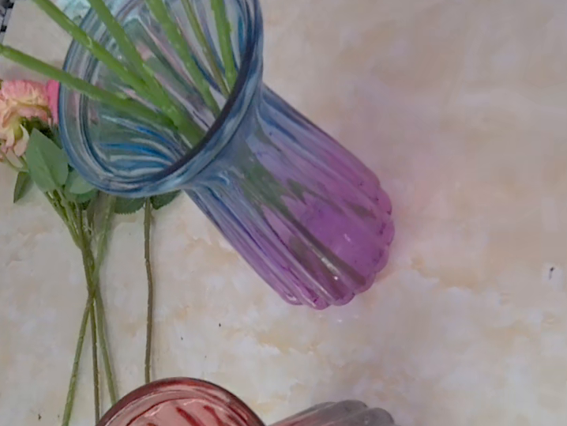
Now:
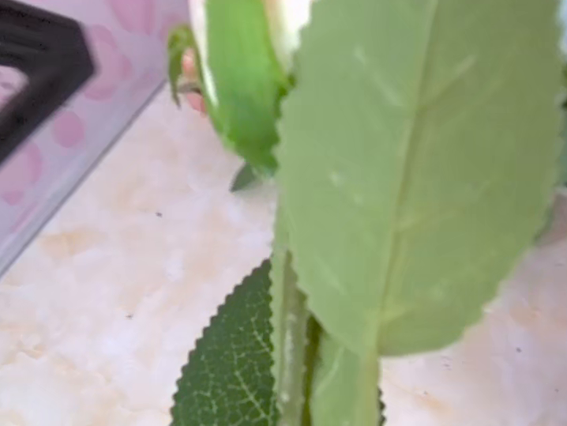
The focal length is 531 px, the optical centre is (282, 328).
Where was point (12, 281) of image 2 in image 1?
out of view
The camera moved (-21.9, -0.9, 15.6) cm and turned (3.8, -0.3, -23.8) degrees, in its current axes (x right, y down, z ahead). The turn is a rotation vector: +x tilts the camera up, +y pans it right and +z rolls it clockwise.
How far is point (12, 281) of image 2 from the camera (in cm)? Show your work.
Match in image 1: out of view, so can't triangulate
Depth by eye: about 45.0 cm
